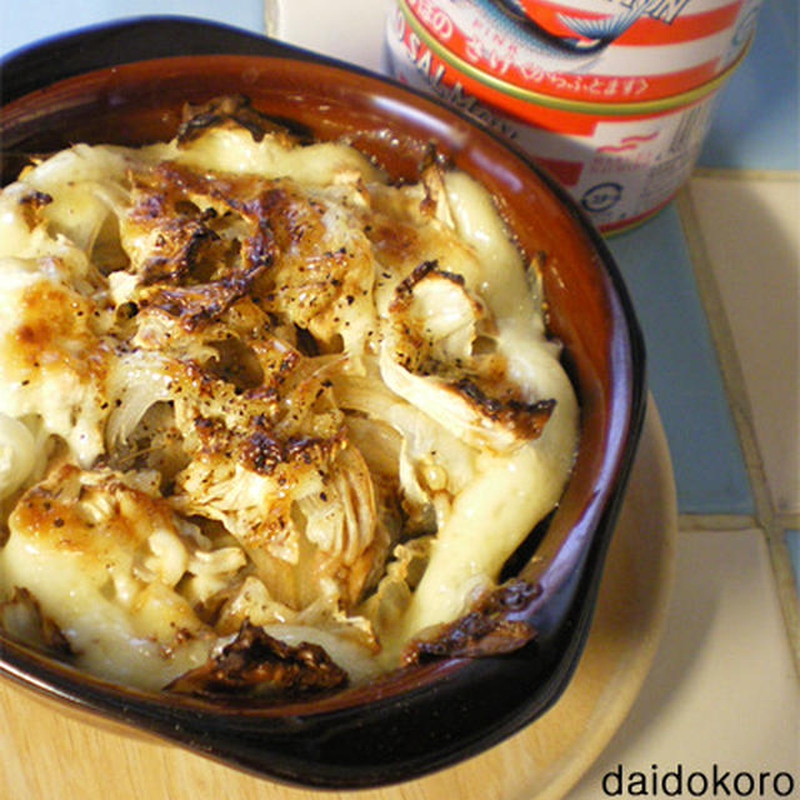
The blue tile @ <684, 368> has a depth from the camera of 409 mm.
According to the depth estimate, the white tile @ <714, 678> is 365 mm from the camera.
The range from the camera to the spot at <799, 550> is 386 mm.
